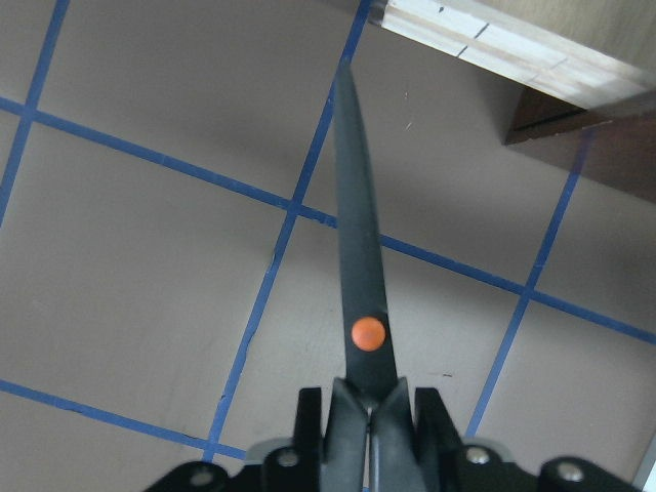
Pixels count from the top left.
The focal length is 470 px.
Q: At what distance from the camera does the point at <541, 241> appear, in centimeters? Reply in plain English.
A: Approximately 45.4cm.
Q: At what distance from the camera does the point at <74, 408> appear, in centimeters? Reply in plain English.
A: Approximately 43.8cm.
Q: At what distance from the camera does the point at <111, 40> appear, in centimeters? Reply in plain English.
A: Approximately 40.3cm.
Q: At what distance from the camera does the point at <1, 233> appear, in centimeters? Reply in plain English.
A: Approximately 41.5cm.
